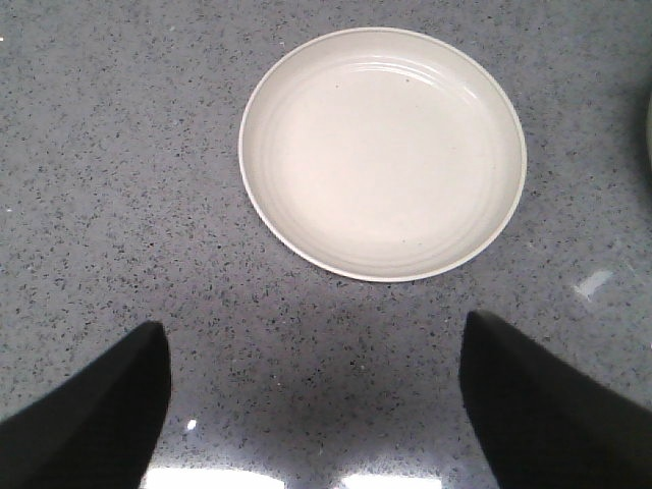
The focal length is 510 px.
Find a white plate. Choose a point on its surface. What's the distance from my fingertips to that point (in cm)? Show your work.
Where the fingertips would meet: pixel (315, 350), depth ≈ 12.0 cm
White plate: pixel (381, 148), depth ≈ 36.6 cm
Ahead = object depth − fingertip depth = 36.6 − 12.0 = 24.6 cm
Right of the fingertips ≈ 4.9 cm
Down from the fingertips ≈ -8.5 cm
Straight-line distance = √(ahead² + right² + down²) = √(24.6² + 4.9² + (-8.5)²) = 26.5 cm
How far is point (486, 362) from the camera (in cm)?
10.6
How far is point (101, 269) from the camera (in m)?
0.34
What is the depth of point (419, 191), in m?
0.35
